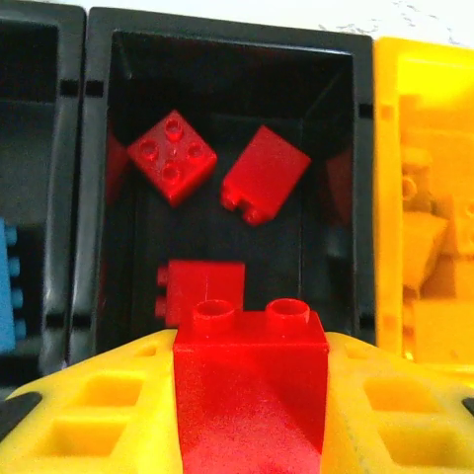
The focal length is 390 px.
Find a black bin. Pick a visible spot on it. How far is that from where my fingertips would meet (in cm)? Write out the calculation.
Where the fingertips would meet: pixel (251, 355), depth: about 9.5 cm
Black bin: pixel (234, 78), depth: about 19.2 cm
Ahead = object depth - fingertip depth = 19.2 - 9.5 = 9.7 cm
Right of the fingertips: about -0.7 cm
Down from the fingertips: about -10.8 cm
Total distance = sqrt(ahead^2 + right^2 + down^2) = sqrt(9.7^2 + (-0.7)^2 + (-10.8)^2) = 14.5 cm
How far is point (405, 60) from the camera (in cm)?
17.2
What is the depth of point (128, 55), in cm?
17.0
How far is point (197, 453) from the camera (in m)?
0.070
